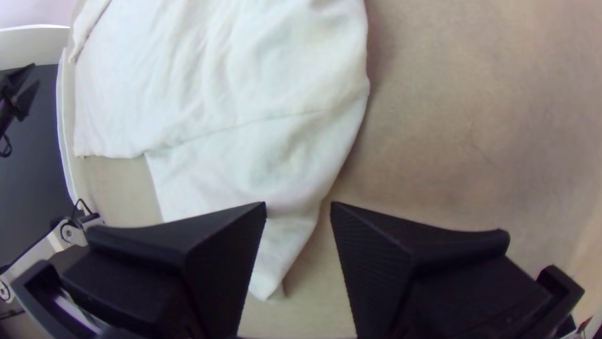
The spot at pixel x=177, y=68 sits 15.6cm from the camera.
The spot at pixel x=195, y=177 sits 17.2cm from the camera.
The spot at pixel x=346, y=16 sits 9.4cm from the camera.
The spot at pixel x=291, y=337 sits 19.3cm from the camera.
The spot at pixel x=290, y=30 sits 10.6cm from the camera.
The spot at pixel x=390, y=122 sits 10.8cm from the camera.
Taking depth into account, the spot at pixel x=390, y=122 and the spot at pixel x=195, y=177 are 14.6cm apart.
